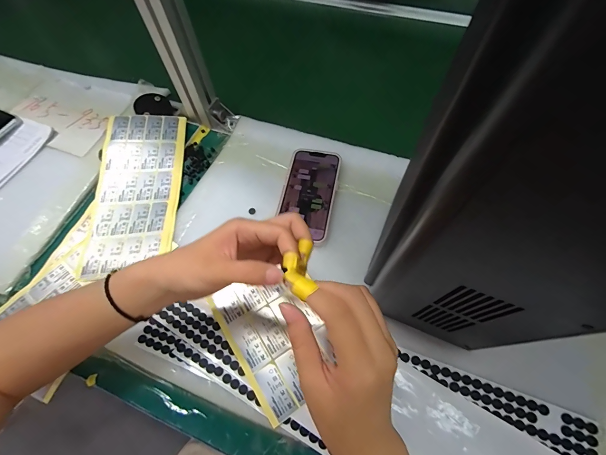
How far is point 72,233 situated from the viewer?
436 mm

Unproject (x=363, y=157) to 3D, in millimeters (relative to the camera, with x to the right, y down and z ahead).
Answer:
(95, -108, 468)

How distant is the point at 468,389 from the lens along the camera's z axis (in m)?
0.323

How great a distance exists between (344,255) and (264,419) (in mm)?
218

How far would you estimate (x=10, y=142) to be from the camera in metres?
0.520

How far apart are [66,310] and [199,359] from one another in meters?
0.142

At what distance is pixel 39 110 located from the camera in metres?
0.543

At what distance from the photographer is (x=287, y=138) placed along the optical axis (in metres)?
0.487

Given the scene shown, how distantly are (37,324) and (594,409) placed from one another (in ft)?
1.798

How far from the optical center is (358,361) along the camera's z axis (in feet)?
0.610

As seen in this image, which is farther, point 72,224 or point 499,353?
point 72,224

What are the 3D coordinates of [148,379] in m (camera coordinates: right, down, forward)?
(-0.179, 0.176, 0.349)

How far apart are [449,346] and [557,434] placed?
0.121 m

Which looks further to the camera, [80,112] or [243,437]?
[80,112]

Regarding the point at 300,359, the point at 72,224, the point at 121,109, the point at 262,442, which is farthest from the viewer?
the point at 121,109

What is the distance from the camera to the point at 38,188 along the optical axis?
463 millimetres

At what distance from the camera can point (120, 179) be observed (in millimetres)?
463

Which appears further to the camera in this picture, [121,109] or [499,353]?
[121,109]

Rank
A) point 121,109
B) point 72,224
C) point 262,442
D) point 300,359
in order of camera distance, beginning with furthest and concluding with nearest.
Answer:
point 121,109
point 72,224
point 262,442
point 300,359

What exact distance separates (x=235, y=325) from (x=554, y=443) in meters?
0.345

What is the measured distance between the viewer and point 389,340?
210mm

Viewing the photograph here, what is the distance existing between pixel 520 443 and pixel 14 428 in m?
1.391

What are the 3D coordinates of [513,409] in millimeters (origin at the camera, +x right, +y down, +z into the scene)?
(218, 189, 313)
